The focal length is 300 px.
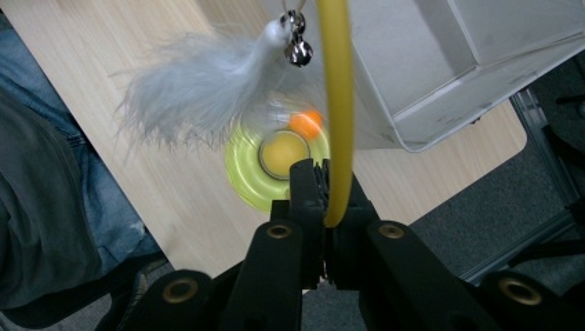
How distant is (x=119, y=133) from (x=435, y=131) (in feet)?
1.35

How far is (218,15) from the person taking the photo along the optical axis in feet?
1.44

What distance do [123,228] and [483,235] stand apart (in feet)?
4.11

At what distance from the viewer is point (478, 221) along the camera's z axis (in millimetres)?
1168

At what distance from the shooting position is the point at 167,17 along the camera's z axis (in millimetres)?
430

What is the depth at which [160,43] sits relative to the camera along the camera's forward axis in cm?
43.1

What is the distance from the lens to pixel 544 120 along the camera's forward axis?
1.17m

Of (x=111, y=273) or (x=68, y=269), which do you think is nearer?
(x=68, y=269)

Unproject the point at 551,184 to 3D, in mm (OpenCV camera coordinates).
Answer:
(1040, 76, 1194)

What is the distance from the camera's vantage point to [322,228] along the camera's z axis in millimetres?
84

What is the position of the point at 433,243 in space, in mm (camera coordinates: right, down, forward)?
(548, 303, 1153)

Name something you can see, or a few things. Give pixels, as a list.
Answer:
- motion-blurred feather (200, 88)

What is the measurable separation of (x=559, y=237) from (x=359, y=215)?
1.57 metres

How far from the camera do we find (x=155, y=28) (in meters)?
0.43

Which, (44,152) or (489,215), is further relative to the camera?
(489,215)

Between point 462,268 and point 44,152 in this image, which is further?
point 462,268

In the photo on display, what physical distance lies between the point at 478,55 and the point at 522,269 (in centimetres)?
113.3

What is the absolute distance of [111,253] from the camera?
1.588ft
